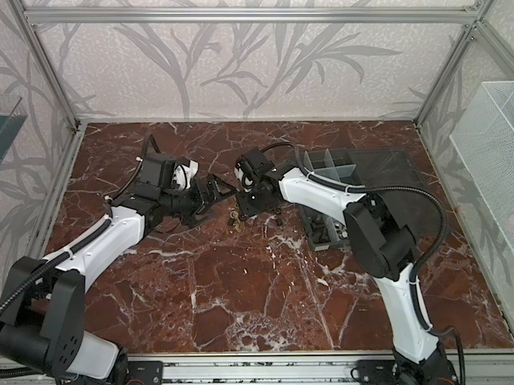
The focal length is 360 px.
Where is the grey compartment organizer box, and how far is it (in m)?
(334, 164), 1.055 m
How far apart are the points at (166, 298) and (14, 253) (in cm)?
43.1
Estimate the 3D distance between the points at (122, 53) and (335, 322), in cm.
91.7
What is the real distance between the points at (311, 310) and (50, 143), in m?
0.909
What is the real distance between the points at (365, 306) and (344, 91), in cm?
66.5
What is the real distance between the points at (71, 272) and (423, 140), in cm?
118.1
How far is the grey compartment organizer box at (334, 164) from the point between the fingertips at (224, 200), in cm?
38.3
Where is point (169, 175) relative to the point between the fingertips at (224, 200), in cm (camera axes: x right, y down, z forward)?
-10.6, -6.7, -13.3
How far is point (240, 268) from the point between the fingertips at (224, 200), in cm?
19.3
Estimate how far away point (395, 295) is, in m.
0.597
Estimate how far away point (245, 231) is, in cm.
98.5
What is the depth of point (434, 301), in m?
0.862
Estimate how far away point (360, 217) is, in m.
0.567
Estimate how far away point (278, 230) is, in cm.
98.5
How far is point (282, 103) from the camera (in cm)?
124.3
